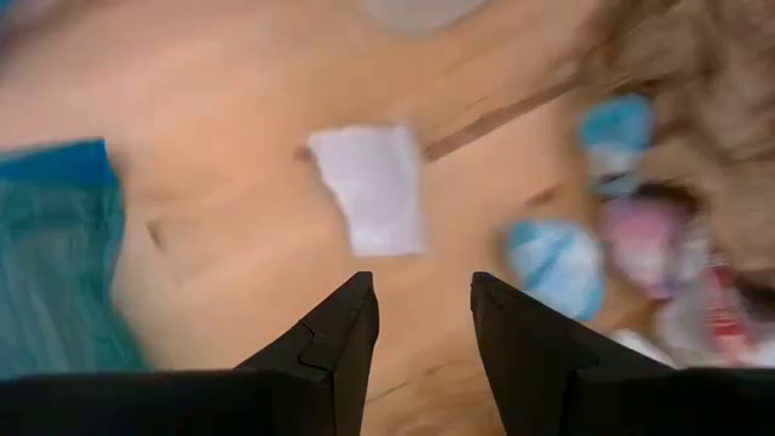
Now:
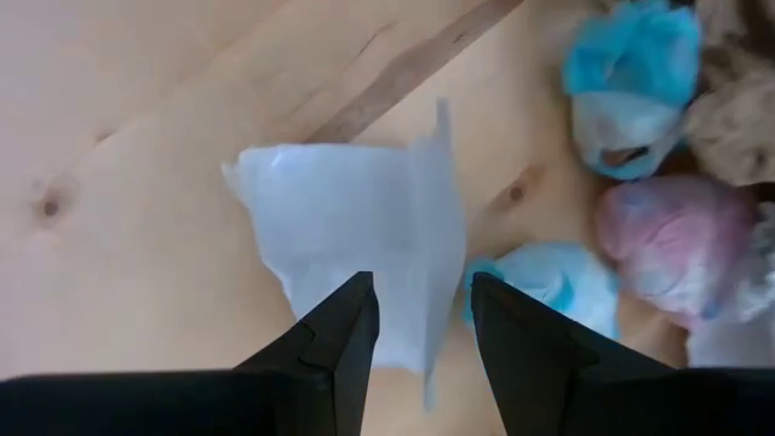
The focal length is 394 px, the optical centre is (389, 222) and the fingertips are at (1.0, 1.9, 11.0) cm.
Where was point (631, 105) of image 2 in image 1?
[614, 146]
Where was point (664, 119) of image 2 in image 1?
[633, 156]
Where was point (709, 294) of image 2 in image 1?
[663, 270]
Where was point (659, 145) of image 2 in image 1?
[631, 174]
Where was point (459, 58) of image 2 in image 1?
[520, 118]
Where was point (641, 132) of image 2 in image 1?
[619, 163]
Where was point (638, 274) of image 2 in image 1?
[620, 251]
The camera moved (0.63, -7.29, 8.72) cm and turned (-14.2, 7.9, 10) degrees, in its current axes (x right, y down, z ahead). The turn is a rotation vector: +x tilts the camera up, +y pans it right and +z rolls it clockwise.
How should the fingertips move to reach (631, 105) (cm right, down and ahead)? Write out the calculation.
In image 1: (614, 146)
Lens distortion: small
With the camera's turn undone = (614, 146) rotated by (14.2, -7.9, -10) degrees = (539, 11)
Parallax in y = 11 - 105 = -94 px
Pixels from centre = 11 - 222 = -211 px
Depth = (focal length * move down - pixels from centre * move ahead) / parallax = (394 * (-7.29) - (-211) * 8.72) / (-94) = (-2872.26 - (-1839.92)) / (-94) = -1032.34 / (-94) = 11.0 cm
Right of the camera = (x - centre x) * depth / focal length = (631 - 389) * 11.0 / 394 = 6.8 cm
Down from the camera = (y - centre y) * depth / focal length = (105 - 222) * 11.0 / 394 = -3.3 cm
From the fingertips = (right, down, depth) - fingertips = (6.8, -3.3, 11.0) - (1.0, 1.9, 11.0) = (5.8, -5.2, 0.0) cm
Is that point where the fingertips would close? no
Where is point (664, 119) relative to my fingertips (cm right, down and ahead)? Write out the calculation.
In image 1: (633, 156)
Lens distortion: small
With the camera's turn undone = (633, 156) rotated by (14.2, -7.9, -10) degrees = (557, 19)
Parallax in x = 557 - 664 = -107 px
Pixels from centre = 557 - 389 = 168 px
Depth = (focal length * move right - pixels from centre * move ahead) / parallax = (394 * 0.63 - 168 * 8.72) / (-107) = (248.22 - 1464.96) / (-107) = -1216.74 / (-107) = 11.4 cm
Right of the camera = (x - centre x) * depth / focal length = (664 - 389) * 11.4 / 394 = 8.0 cm
Down from the camera = (y - centre y) * depth / focal length = (119 - 222) * 11.4 / 394 = -3.0 cm
From the fingertips = (right, down, depth) - fingertips = (8.0, -3.0, 11.4) - (1.0, 1.9, 11.0) = (7.0, -4.9, 0.4) cm
Is that point where the fingertips would close? no
